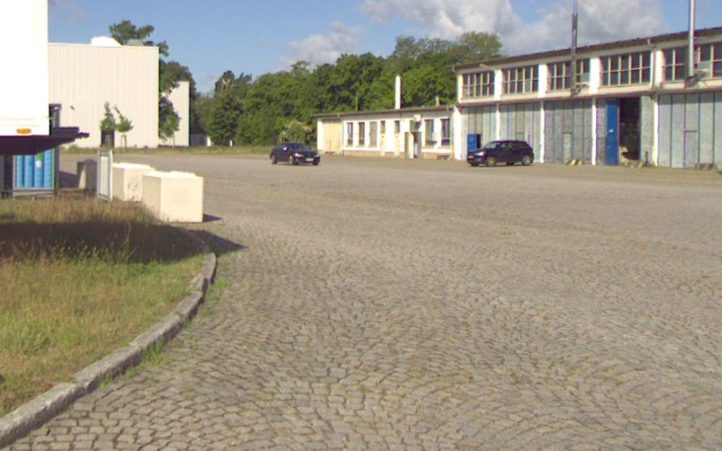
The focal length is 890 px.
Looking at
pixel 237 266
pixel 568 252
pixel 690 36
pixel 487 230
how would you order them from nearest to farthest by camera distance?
1. pixel 237 266
2. pixel 568 252
3. pixel 487 230
4. pixel 690 36

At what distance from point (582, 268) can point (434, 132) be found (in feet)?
213

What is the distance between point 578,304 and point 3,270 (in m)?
5.29

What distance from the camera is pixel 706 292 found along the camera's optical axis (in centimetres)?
1007

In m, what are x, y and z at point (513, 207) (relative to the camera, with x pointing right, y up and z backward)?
(3.40, 0.45, -21.93)

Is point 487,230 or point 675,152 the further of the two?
point 675,152

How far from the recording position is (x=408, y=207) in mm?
21861

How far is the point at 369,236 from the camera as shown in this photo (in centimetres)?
1407

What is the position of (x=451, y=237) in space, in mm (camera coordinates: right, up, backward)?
(1335, -166, -14552)

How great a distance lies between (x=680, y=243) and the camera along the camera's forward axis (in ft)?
48.4

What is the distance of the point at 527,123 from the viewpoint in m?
66.5

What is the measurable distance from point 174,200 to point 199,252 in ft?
18.6

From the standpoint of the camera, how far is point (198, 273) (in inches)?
358

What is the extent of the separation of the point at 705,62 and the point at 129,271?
4970 cm

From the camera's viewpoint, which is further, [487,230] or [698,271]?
[487,230]

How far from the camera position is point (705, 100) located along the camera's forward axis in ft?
174

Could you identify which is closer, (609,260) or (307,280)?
(307,280)

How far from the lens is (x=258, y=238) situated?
43.5ft

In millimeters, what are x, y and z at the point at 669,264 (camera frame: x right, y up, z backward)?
(3682, -428, -12113)

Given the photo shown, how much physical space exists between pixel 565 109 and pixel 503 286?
181ft

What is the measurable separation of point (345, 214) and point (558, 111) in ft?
154

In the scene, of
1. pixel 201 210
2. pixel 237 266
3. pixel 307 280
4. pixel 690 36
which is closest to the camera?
pixel 307 280

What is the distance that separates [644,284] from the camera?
33.7ft
